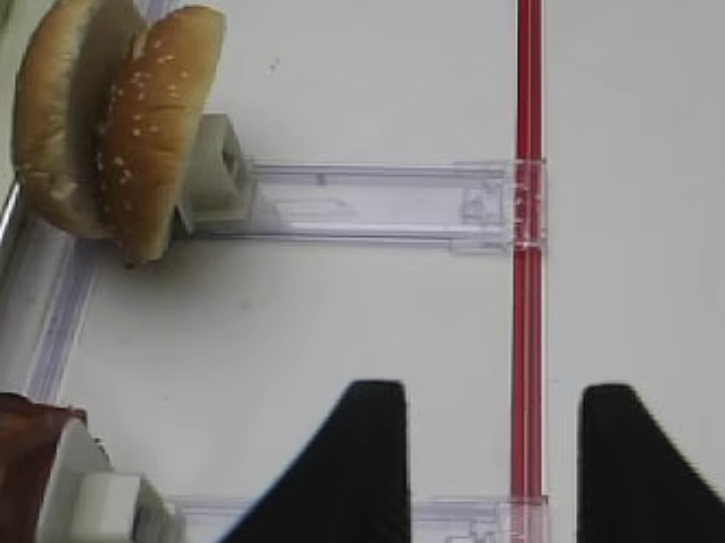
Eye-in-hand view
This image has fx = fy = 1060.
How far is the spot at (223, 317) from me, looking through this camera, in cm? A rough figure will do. approximately 39 cm
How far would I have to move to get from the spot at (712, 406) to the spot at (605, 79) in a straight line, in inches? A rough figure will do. approximately 6 in
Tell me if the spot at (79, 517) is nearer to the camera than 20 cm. no
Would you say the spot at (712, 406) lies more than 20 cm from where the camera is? yes
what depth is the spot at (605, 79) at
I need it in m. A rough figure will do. approximately 0.43 m
